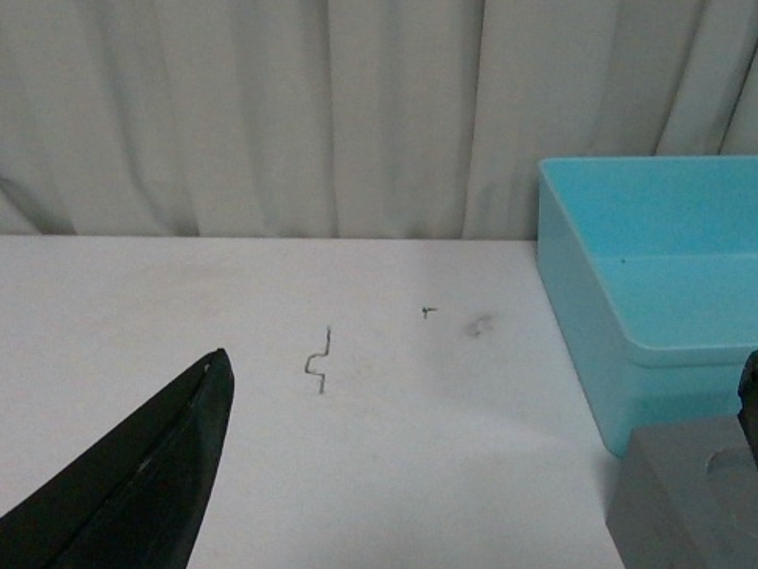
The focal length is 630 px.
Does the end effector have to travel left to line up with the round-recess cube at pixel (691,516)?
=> no
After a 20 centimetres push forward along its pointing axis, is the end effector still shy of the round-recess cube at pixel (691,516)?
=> no
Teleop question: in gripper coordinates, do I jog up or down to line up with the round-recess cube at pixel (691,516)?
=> down
